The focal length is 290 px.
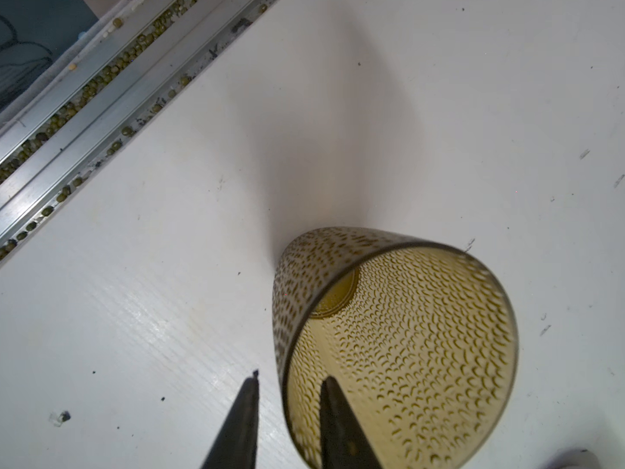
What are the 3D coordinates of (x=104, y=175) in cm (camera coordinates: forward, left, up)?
(14.2, 10.9, 2.9)

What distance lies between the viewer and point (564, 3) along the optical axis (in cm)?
19.9

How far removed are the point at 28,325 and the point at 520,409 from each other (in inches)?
13.36

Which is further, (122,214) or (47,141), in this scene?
(47,141)

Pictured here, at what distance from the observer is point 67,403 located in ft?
0.508

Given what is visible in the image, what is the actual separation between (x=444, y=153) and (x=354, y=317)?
11.3 cm

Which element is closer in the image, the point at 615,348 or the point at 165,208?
the point at 165,208

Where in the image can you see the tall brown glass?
(413, 331)

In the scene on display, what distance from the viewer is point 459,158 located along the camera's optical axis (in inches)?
7.74

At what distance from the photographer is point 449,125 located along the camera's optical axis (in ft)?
0.625

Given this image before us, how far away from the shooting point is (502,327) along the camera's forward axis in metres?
0.101

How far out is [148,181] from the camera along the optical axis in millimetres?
148

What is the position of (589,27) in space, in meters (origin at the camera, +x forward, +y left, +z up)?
(0.207, -0.184, 0.130)

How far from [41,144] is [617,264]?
0.423m

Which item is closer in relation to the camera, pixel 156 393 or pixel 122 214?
pixel 122 214

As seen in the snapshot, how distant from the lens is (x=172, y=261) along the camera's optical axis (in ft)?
0.518

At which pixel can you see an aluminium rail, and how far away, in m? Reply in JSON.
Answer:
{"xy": [10, 153], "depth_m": 0.166}

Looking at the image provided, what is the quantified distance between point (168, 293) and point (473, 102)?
0.217 metres

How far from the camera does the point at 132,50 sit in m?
0.178
